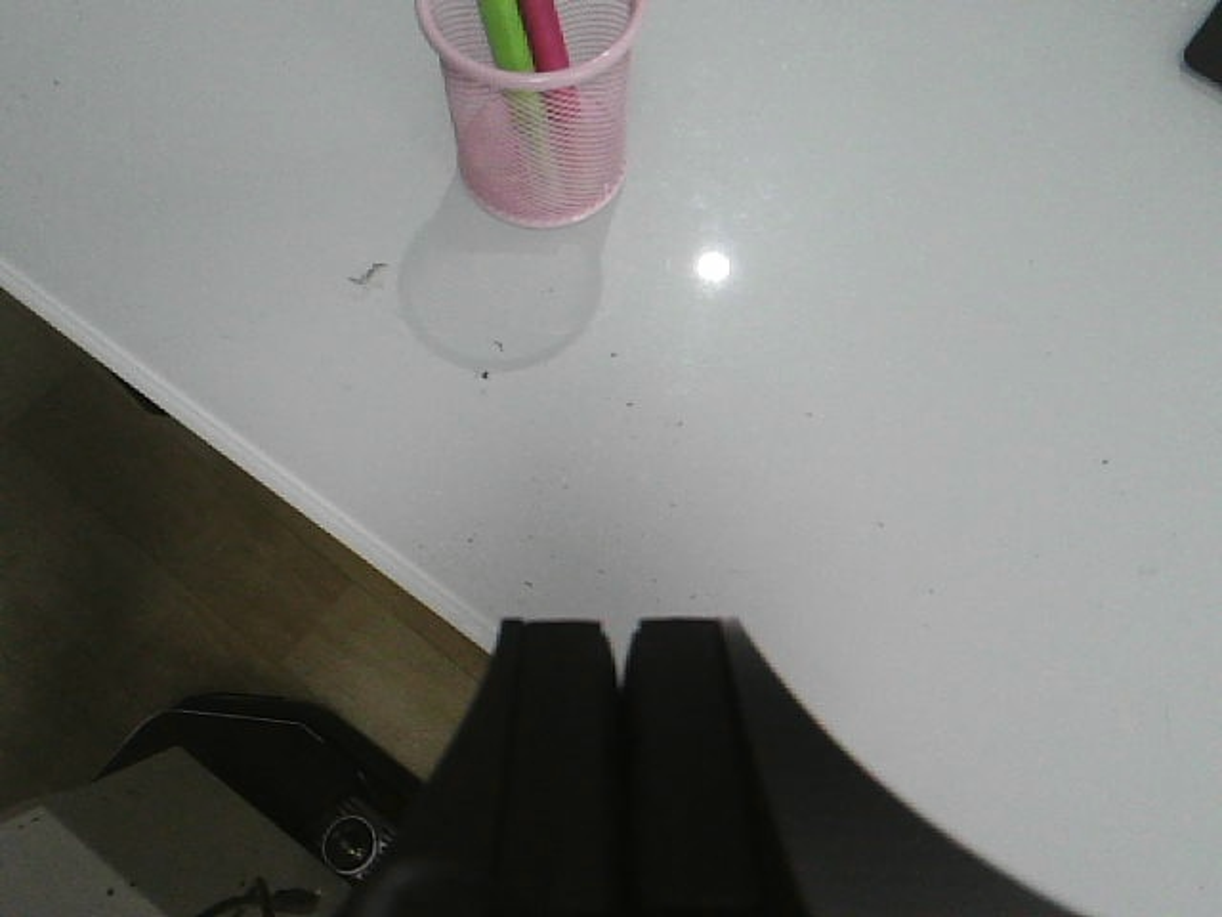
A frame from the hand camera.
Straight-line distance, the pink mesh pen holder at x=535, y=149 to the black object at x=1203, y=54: 352 mm.
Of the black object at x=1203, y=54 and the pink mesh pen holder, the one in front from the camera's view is the pink mesh pen holder.
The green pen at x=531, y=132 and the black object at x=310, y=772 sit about 806 mm from each other.
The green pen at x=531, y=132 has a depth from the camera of 380 mm.
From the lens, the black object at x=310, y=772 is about 976 mm away.
